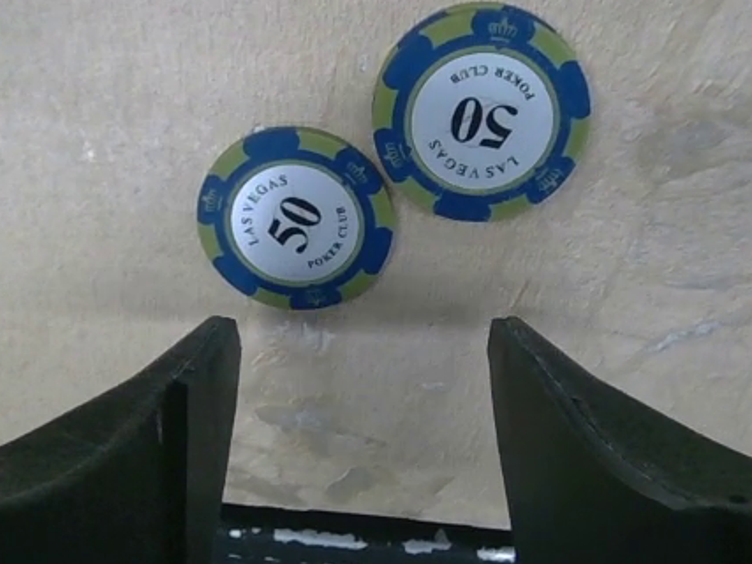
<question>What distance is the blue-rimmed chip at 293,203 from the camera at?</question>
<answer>15.4 centimetres</answer>
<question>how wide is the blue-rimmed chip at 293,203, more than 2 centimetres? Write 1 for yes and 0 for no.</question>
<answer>1</answer>
